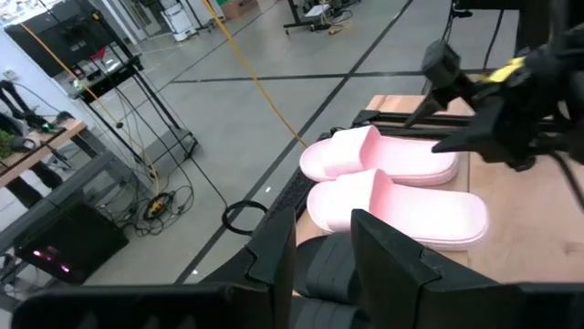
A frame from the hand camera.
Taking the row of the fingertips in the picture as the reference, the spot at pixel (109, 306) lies below it.
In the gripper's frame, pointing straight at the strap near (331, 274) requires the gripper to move down.
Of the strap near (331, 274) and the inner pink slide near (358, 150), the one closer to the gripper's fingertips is the strap.
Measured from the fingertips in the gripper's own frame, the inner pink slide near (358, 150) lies 3.5 inches to the right, 3.1 inches down and 14.0 inches forward.
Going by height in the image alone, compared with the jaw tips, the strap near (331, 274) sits lower.
